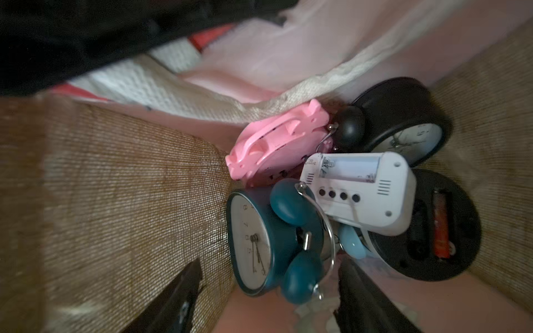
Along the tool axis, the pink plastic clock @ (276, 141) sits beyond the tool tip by 89 mm.
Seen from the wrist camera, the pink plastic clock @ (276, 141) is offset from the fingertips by 8 mm right.
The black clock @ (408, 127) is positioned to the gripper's right.
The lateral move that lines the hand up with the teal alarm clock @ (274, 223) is 6 mm right.
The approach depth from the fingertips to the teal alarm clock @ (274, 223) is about 41 mm.
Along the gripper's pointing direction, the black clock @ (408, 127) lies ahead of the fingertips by 90 mm.
